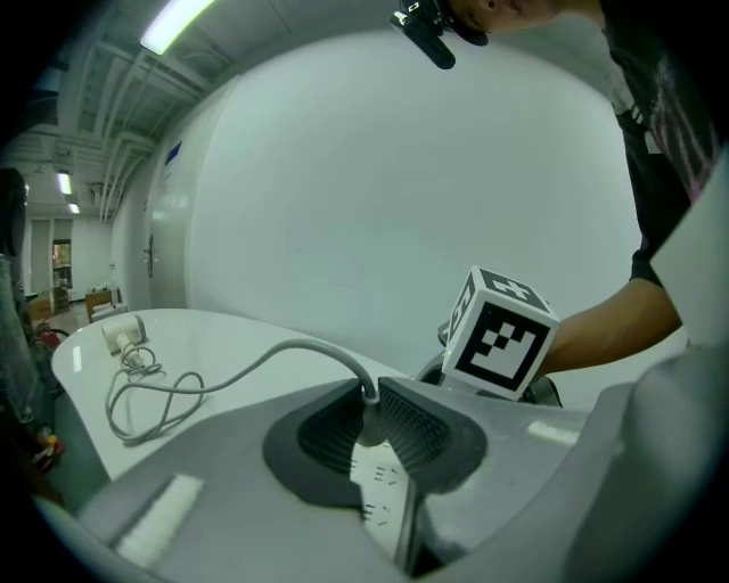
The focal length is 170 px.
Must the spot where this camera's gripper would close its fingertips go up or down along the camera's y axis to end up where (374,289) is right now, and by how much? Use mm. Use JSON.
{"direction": "up", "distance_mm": 62}

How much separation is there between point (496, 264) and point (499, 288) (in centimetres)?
36.4

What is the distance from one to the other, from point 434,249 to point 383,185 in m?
0.213

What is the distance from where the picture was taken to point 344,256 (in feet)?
1.471

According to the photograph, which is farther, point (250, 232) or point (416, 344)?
point (250, 232)

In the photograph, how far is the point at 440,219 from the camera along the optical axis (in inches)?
15.23

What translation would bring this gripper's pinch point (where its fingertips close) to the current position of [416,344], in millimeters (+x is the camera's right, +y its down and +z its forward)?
(124, 83, 328)

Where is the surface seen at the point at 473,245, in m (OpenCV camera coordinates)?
(0.263, -0.118, 0.378)

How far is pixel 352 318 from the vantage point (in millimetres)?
465

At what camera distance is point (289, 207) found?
46.2 cm

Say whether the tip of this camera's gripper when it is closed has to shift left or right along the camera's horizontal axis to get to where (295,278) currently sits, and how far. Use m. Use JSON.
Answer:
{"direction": "left", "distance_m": 0.218}

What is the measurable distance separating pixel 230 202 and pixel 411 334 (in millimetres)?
782

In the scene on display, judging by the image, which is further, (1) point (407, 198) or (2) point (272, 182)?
(2) point (272, 182)

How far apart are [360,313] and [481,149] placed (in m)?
0.563

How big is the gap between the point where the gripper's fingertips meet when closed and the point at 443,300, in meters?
0.354

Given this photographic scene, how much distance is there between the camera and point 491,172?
0.338 meters

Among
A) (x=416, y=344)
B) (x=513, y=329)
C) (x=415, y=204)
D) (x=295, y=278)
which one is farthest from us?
(x=295, y=278)

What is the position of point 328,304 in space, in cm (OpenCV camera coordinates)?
(-10.6, 3.2, 47.5)

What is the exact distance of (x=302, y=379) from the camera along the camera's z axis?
29.8 centimetres

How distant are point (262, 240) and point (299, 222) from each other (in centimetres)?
14.8

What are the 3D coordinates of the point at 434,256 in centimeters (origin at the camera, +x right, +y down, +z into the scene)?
(16.6, -8.9, 40.2)

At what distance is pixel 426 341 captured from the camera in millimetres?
431

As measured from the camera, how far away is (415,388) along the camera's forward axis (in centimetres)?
8.8

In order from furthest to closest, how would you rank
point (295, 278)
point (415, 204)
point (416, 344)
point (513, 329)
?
1. point (295, 278)
2. point (416, 344)
3. point (415, 204)
4. point (513, 329)

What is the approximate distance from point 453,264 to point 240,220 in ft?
2.282

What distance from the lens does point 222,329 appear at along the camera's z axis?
422 mm
